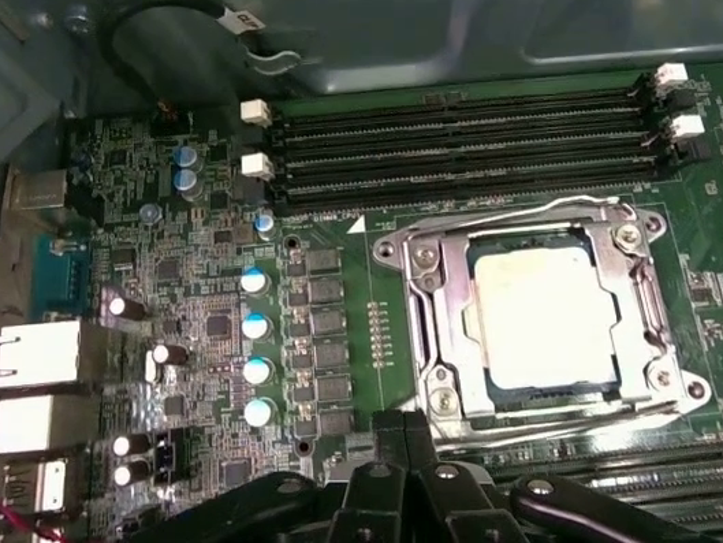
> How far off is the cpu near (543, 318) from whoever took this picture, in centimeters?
about 17.2 centimeters
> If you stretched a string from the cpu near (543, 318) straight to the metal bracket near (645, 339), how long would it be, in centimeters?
about 3.5 centimeters
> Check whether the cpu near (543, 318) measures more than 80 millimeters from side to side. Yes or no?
no
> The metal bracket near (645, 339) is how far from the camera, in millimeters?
about 174 millimeters
